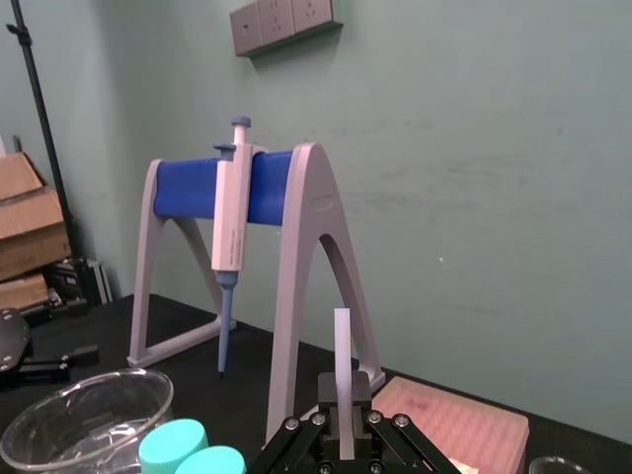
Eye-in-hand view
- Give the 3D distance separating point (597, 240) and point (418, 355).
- 14.8in.
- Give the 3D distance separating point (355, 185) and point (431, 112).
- 7.7in.
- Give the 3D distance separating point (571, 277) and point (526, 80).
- 11.5in.
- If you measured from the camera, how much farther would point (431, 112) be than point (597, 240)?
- 4.0in.
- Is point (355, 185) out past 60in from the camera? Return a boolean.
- False
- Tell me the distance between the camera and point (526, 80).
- 21.5in.
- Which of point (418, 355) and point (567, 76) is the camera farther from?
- Point (418, 355).
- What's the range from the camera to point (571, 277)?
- 22.4in.
